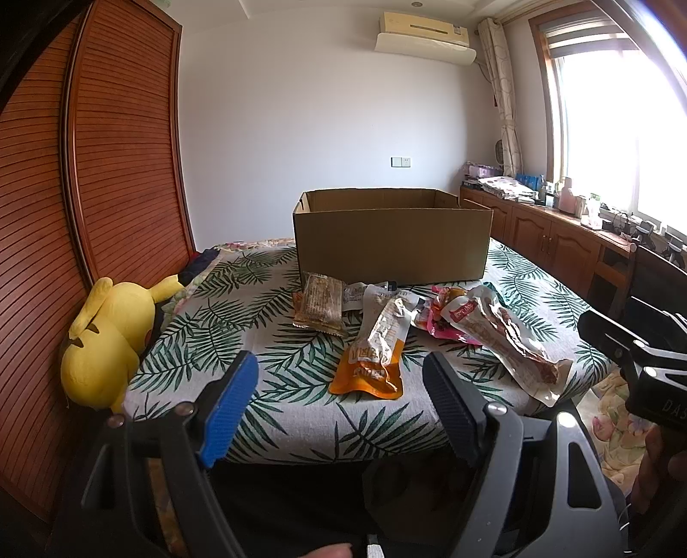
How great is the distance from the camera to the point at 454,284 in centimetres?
40.3

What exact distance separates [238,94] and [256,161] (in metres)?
0.65

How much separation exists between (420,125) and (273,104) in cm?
125.0

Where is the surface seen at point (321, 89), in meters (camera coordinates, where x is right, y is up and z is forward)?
(-0.159, 1.590, 1.704)

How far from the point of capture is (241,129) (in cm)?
179.9

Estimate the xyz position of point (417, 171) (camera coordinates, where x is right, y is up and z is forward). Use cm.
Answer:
(66.6, 98.9, 209.0)

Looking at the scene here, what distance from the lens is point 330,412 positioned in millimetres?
200

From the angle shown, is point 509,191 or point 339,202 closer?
point 339,202

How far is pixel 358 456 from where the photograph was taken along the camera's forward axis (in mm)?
181

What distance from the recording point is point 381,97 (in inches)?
69.65

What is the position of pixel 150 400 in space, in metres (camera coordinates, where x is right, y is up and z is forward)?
(-0.196, -0.118, 0.199)

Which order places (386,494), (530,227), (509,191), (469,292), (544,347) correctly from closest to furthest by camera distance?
(544,347) → (469,292) → (386,494) → (530,227) → (509,191)

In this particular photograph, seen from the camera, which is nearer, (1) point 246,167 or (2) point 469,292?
(2) point 469,292

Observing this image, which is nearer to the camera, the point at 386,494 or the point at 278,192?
the point at 386,494

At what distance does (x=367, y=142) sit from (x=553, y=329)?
2091 mm

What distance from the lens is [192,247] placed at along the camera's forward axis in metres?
1.25

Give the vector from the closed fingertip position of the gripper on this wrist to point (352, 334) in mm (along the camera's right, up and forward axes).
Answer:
(13, -23, 174)

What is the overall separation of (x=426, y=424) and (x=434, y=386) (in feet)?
0.38

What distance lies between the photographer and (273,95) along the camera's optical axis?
1.69 m

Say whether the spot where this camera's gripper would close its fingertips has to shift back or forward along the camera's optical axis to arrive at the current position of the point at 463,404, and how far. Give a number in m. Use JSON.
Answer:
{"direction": "back", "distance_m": 0.056}

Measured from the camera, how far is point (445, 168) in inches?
81.83

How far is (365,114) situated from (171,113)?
1.51 m

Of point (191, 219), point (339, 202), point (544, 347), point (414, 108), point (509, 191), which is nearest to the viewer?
point (544, 347)

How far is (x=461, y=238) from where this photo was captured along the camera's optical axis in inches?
14.45

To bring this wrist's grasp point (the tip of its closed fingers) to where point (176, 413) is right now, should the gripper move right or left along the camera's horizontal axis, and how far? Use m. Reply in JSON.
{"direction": "left", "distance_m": 0.052}

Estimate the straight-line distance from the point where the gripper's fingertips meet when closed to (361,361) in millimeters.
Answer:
117

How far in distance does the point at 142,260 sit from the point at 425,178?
217.7 cm
